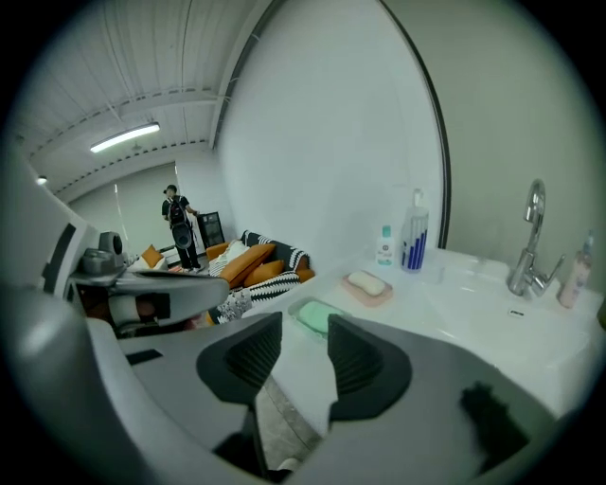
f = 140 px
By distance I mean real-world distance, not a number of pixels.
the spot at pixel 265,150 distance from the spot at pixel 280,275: 1.0 metres.
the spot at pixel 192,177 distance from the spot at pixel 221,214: 1.2 metres.
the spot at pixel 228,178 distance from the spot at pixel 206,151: 1.6 metres.
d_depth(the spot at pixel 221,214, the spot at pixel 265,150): 2.1 metres.
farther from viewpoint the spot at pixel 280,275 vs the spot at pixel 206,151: The spot at pixel 206,151.
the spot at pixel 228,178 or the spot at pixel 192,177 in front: The spot at pixel 228,178.
